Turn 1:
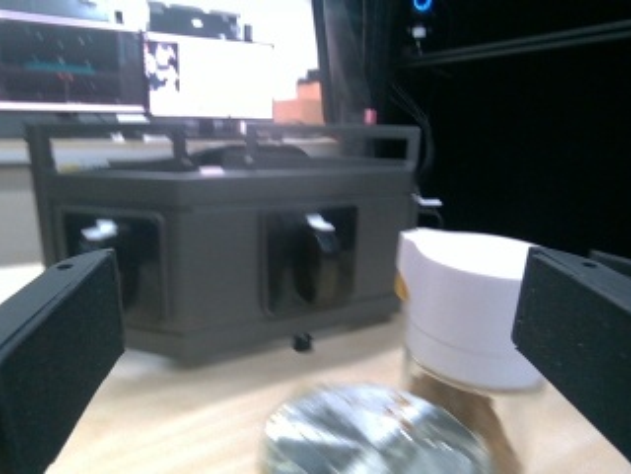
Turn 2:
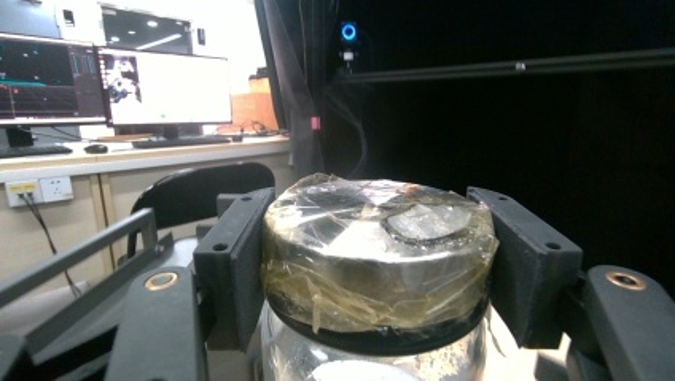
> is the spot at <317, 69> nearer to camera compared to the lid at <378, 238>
No.
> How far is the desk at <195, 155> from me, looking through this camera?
158 cm.
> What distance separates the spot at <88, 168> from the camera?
131 cm.
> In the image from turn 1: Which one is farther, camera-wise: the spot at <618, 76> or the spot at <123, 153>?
The spot at <123, 153>.
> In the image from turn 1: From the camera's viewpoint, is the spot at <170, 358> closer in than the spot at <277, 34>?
Yes.
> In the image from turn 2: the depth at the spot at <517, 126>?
123 cm.
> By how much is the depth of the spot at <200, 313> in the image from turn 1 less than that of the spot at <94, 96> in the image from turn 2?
130 cm.
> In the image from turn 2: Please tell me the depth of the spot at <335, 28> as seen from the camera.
159 cm.
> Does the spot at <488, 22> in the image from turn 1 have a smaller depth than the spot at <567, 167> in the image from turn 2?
No.
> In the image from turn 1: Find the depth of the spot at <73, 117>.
167 cm.
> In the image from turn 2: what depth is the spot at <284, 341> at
8 cm.
